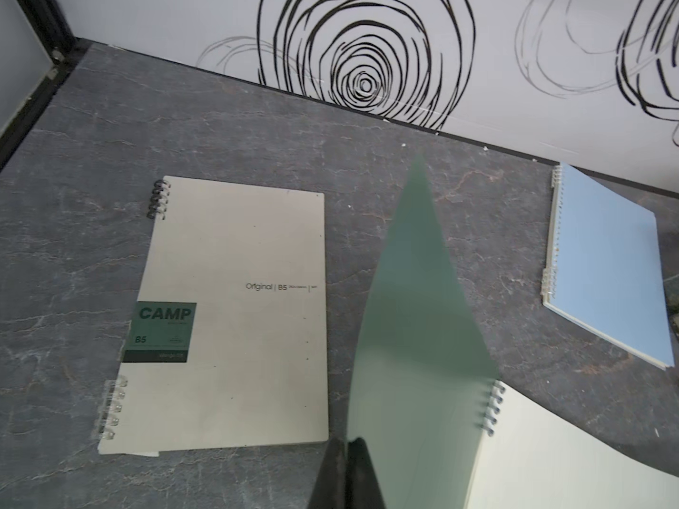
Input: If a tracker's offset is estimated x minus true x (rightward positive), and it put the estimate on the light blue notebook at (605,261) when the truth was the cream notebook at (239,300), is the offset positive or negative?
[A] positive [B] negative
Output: A
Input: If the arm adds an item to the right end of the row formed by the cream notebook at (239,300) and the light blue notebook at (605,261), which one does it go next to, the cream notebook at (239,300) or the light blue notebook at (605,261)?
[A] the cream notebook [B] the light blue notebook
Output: B
